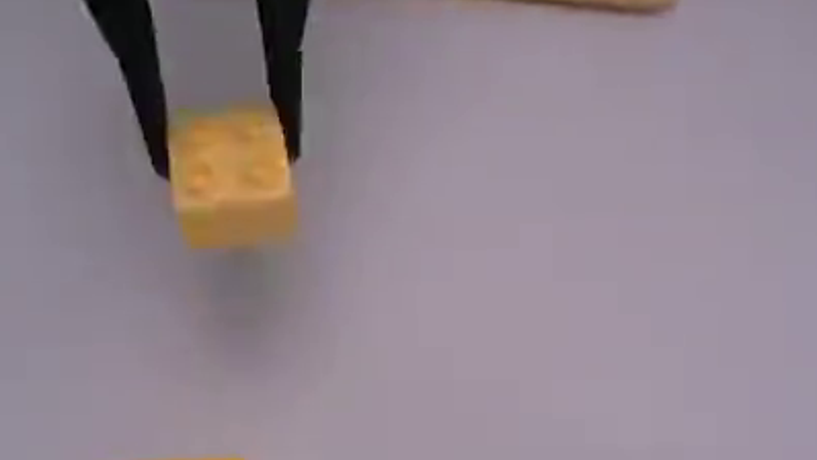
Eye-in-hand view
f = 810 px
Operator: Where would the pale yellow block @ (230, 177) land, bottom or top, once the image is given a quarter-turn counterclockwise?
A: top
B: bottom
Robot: B
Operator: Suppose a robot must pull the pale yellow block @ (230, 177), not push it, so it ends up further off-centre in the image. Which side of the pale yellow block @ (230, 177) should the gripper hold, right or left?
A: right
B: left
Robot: B
